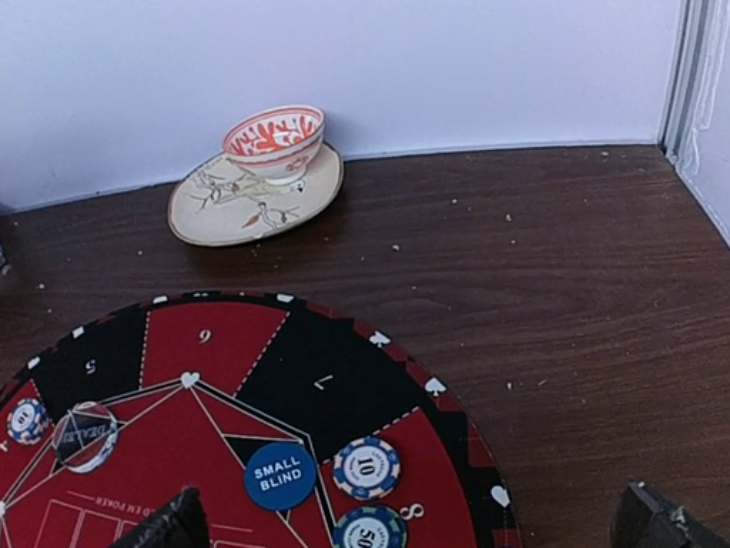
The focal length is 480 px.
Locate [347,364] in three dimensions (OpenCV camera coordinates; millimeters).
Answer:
(-13, 66, 351)

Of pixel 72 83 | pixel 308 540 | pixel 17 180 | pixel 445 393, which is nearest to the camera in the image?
pixel 308 540

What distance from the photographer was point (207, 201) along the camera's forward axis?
1.716 feet

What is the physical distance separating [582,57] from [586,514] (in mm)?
473

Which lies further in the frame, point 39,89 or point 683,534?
point 39,89

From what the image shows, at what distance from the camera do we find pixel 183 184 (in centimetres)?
53.1

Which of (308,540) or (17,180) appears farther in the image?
(17,180)

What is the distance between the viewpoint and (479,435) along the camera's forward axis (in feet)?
0.966

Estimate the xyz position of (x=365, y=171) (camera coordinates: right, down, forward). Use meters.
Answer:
(0.000, -0.115, 0.538)

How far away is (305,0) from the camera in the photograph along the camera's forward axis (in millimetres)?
456

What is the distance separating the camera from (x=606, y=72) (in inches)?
19.10

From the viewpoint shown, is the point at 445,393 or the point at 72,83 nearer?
the point at 445,393

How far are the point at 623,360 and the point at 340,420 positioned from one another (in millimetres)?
208

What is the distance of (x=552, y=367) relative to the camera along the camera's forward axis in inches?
12.74

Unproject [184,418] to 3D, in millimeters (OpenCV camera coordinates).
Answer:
(-136, 107, 334)

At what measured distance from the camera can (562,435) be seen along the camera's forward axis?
28.4 cm

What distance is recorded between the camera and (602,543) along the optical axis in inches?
9.01

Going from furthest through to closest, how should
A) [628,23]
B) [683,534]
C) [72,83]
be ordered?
[72,83], [628,23], [683,534]

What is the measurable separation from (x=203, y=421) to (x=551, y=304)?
0.923 feet

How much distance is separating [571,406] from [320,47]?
1.427ft

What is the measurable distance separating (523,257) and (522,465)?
0.192 meters

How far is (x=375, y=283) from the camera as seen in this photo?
0.411m

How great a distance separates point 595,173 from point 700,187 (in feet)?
0.550
